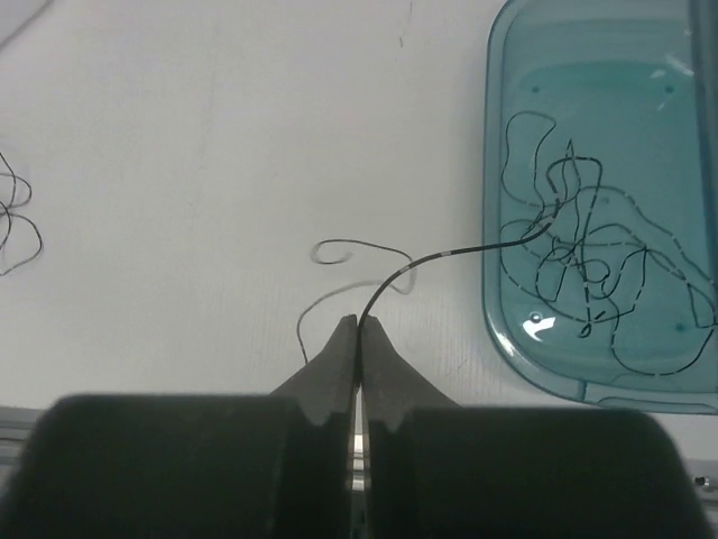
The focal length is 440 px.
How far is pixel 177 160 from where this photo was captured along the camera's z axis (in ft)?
1.598

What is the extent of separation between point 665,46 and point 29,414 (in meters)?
0.748

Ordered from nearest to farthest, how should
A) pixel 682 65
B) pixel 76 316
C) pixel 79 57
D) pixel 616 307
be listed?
pixel 616 307
pixel 682 65
pixel 76 316
pixel 79 57

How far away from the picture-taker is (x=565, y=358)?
0.396 m

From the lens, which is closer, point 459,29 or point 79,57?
point 459,29

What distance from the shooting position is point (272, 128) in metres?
0.478

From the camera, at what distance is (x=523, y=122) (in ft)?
1.423

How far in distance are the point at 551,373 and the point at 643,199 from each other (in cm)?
20.3

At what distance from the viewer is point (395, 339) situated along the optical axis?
429 mm

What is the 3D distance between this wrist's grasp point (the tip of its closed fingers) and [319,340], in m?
0.296

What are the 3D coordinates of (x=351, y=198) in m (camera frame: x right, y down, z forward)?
(-0.010, -0.077, 0.455)

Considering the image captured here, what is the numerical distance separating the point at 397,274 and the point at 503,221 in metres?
0.113

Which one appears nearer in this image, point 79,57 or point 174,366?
point 174,366

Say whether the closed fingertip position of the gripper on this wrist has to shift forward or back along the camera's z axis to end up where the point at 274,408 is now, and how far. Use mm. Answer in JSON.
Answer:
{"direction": "back", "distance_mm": 116}

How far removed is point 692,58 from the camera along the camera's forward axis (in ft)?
1.369

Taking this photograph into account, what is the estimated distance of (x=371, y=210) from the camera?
45.1cm

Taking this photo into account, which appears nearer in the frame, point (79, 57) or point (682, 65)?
point (682, 65)

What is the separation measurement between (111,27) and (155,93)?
0.368 ft

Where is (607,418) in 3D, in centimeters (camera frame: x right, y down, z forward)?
(1.9, 1.1, 3.3)

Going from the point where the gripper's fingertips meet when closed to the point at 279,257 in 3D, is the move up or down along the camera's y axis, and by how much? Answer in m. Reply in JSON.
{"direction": "up", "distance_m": 0.033}

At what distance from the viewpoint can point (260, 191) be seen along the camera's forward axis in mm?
469

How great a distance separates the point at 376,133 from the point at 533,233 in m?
0.190

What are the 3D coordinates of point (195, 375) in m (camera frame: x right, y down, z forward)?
(-0.171, 0.106, 0.447)

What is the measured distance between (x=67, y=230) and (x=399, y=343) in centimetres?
39.1

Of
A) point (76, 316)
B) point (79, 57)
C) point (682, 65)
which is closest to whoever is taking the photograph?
point (682, 65)

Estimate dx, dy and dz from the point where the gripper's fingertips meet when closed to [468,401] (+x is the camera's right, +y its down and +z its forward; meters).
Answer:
(0.102, 0.104, 0.262)

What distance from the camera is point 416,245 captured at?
1.444 ft
